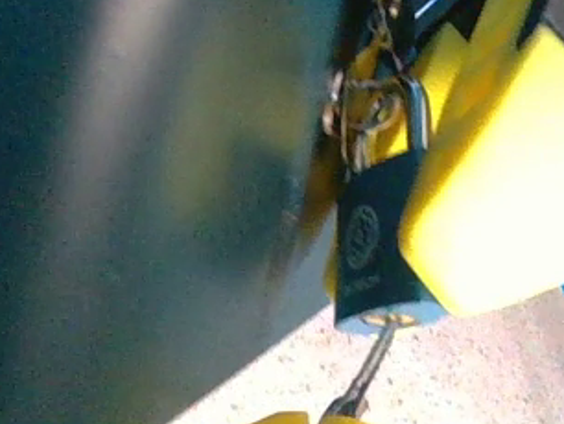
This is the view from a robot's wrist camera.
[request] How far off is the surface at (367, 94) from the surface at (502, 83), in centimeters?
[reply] 2.3cm
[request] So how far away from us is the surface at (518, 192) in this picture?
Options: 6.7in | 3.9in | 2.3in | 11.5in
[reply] 3.9in
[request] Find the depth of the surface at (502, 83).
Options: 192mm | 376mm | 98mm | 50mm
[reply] 98mm
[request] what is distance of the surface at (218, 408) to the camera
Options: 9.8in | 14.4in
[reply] 9.8in
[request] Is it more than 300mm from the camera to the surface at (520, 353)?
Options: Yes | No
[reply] Yes
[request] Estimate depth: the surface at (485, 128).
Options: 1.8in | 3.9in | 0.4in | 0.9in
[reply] 3.9in
